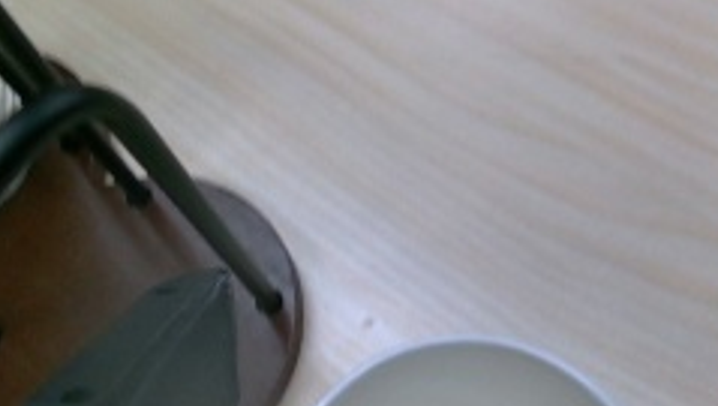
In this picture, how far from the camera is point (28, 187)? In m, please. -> 0.24 metres.
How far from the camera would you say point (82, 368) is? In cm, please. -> 7 centimetres.
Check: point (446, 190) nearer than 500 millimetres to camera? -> Yes.
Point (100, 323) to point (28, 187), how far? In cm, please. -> 6 centimetres.
